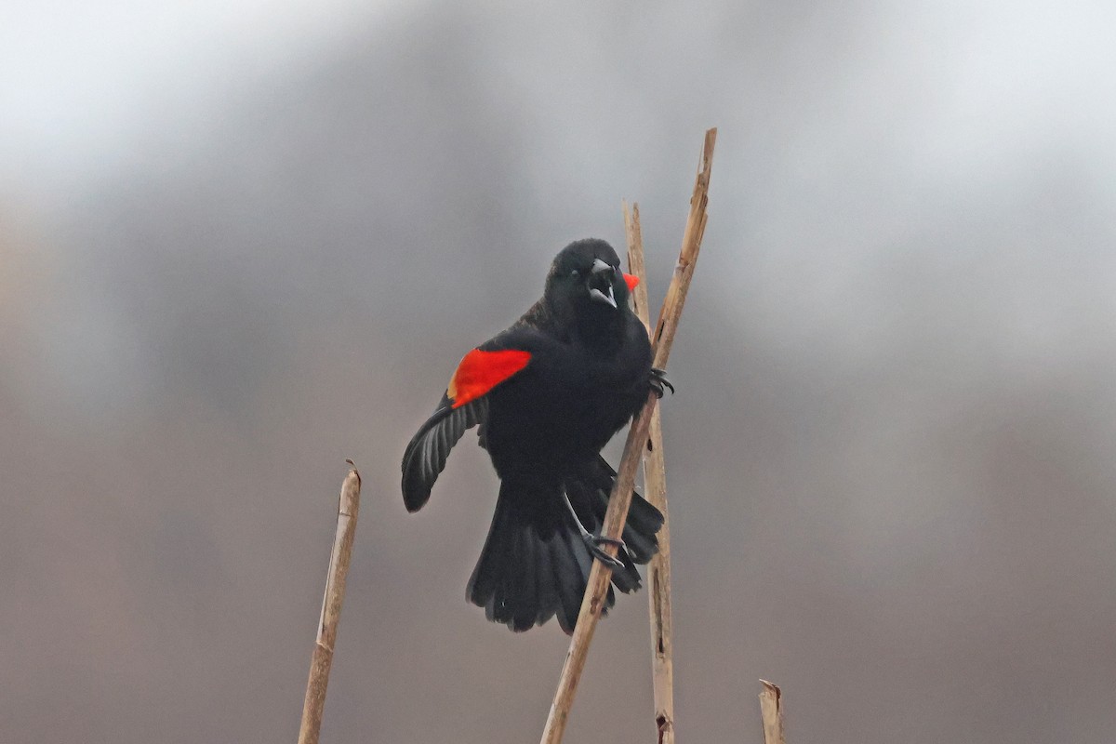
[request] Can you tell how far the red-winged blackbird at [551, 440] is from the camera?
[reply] 74.5 centimeters.
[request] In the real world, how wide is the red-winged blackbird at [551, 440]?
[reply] 11.9 centimeters.
